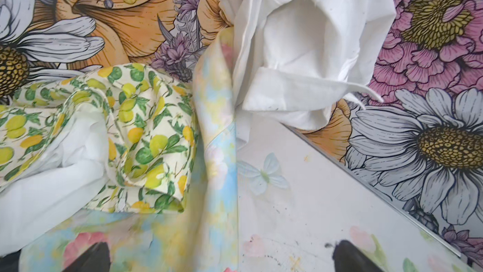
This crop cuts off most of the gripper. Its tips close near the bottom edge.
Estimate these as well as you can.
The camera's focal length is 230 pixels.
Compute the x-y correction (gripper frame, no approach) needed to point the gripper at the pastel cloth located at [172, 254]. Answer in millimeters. The sideways and vertical offset from the gripper's axis to the pastel cloth located at [172, 254] is 52 millimeters to the left and 140 millimeters down.
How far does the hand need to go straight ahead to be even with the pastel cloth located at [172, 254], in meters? Close to 0.103 meters.
